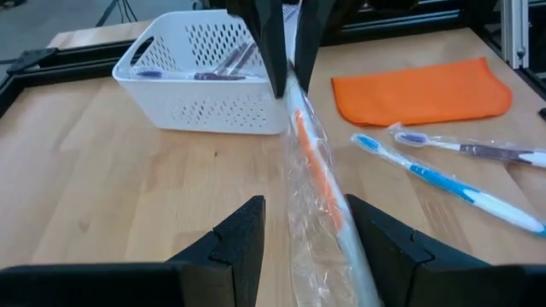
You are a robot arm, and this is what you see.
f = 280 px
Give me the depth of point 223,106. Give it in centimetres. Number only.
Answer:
29.0
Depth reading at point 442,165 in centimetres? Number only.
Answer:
27.7
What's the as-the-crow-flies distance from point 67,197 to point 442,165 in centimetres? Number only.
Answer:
40.2
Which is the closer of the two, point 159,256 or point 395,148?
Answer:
point 159,256
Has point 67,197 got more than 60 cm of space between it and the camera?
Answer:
Nope
